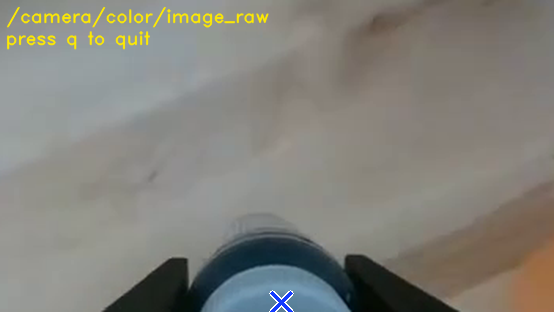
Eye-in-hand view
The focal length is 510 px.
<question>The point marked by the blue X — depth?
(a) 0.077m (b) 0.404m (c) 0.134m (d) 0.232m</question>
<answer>a</answer>
